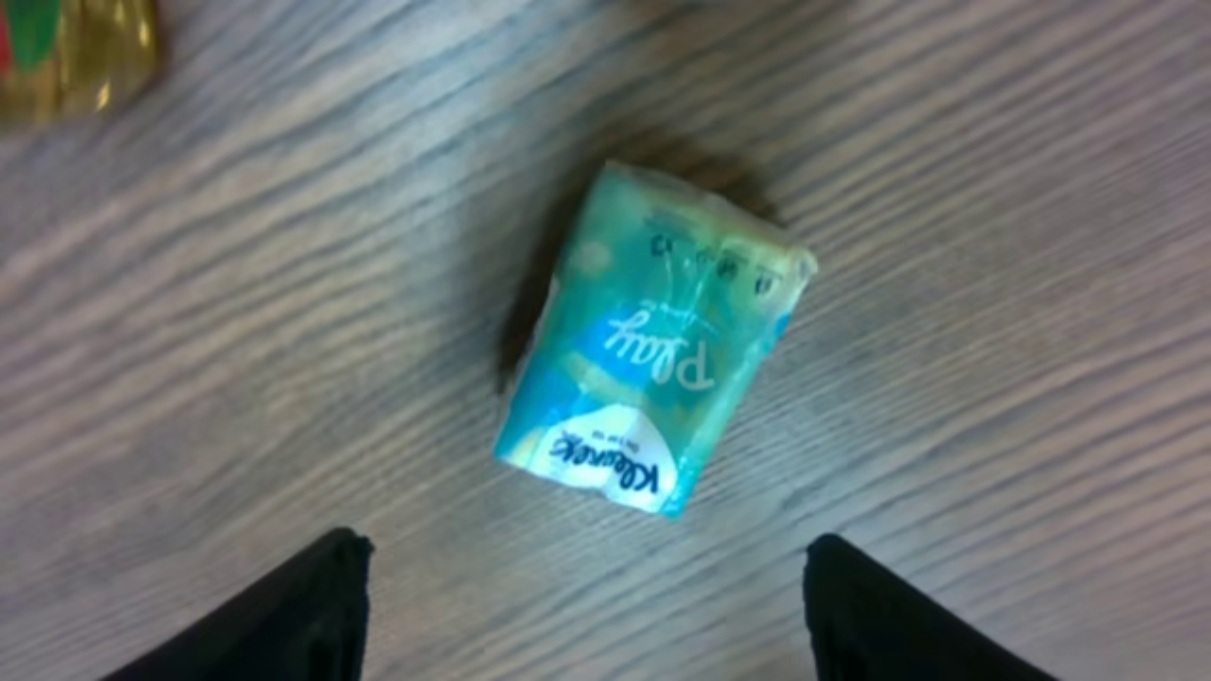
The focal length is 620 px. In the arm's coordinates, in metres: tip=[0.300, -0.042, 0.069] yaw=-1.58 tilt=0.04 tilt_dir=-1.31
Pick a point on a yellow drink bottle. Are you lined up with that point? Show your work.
Yellow drink bottle: at (76, 46)
Spot straight below the gripper: (591, 405)
Error right in the picture ≈ -0.111 m
Error up in the picture ≈ 0.074 m
Picture right, in the arm's axes = (cos(yaw), sin(yaw)) = (cos(-1.58), sin(-1.58)) = (-0.009, -1.000)
Picture up, in the arm's axes = (-sin(yaw), cos(yaw)) = (1.000, -0.009)
Move = error right · picture right + error up · picture up = -0.111 · (-0.009, -1.000) + 0.074 · (1.000, -0.009) = (0.075, 0.110) m
New position = tip + move = (0.300, -0.042) + (0.075, 0.110) = (0.375, 0.068) m
Length of the move = √(0.075² + 0.110²) = 0.133 m
Lined up (within 0.02 m)? 0.133 ≥ 0.02, so no
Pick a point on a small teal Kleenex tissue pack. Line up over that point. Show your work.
Small teal Kleenex tissue pack: at (653, 360)
Spot straight below the gripper: (591, 405)
Error right in the picture ≈ 0.014 m
Error up in the picture ≈ 0.011 m
Picture right, in the arm's axes = (cos(yaw), sin(yaw)) = (cos(-1.58), sin(-1.58)) = (-0.009, -1.000)
Picture up, in the arm's axes = (-sin(yaw), cos(yaw)) = (1.000, -0.009)
Move = error right · picture right + error up · picture up = 0.014 · (-0.009, -1.000) + 0.011 · (1.000, -0.009) = (0.011, -0.014) m
New position = tip + move = (0.300, -0.042) + (0.011, -0.014) = (0.311, -0.056) m
Length of the move = √(0.011² + (-0.014)²) = 0.018 m
Lined up to begin with (within 0.02 m)? 0.018 < 0.02, so yes
